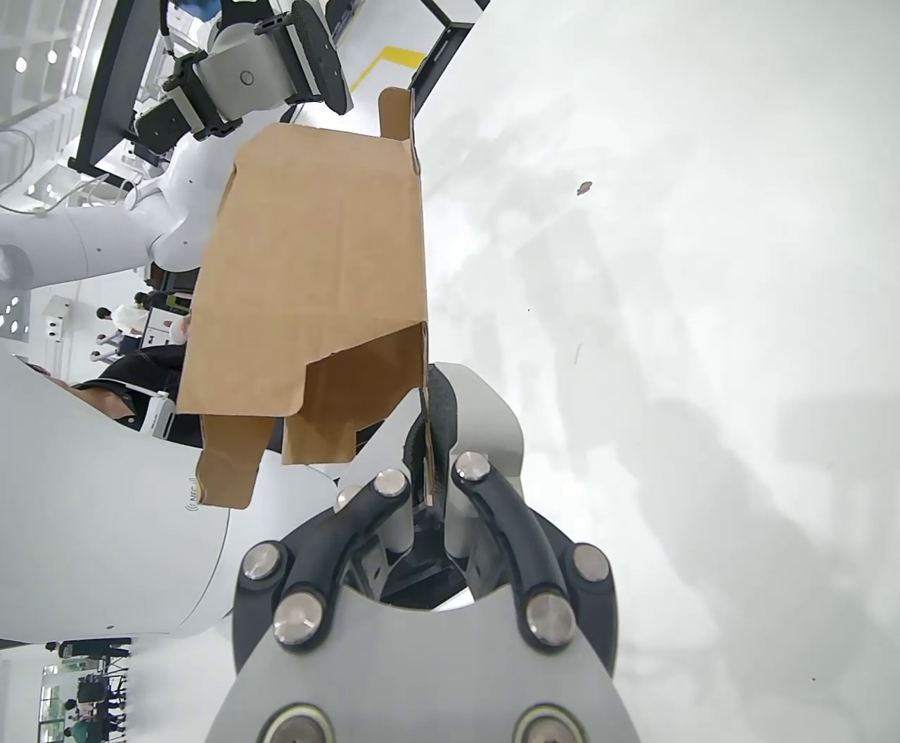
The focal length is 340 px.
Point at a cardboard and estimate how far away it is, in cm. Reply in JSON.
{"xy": [311, 321], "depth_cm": 11.0}
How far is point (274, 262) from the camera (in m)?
0.114
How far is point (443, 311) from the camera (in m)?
0.409
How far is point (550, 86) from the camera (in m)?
0.356
